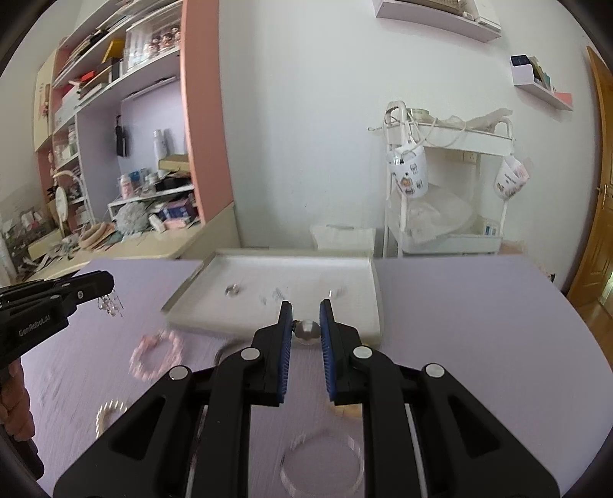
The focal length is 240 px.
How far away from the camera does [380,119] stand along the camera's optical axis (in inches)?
27.78

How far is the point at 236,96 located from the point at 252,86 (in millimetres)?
68

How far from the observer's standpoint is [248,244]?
3.233ft

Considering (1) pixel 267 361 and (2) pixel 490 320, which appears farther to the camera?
(2) pixel 490 320

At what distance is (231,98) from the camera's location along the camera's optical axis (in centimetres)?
70.8

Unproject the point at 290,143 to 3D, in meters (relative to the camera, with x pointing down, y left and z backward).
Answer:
(-0.376, 0.054, -0.781)

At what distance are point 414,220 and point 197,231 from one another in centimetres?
59.8

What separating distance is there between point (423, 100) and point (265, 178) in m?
0.664

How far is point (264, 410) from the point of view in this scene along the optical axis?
0.613 ft

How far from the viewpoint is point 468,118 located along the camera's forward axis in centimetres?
64.4

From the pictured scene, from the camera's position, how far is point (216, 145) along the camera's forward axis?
0.718 metres

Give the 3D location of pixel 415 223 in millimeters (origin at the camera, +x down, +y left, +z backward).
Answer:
(-65, -282, -555)

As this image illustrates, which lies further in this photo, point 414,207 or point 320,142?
point 320,142

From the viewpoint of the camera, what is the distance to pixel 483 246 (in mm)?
580

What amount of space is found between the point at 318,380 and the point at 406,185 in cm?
44.6

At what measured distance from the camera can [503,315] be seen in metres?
0.249

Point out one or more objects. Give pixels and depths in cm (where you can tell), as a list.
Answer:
- white box [343,236]: 86.5 cm
- pink bead bracelet [155,354]
- clear bangle [322,464]
- pearl bracelet [109,416]
- pearl earring [308,330]: 11.8 cm
- white rolling cart [448,199]: 53.3 cm

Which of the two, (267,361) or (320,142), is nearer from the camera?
(267,361)
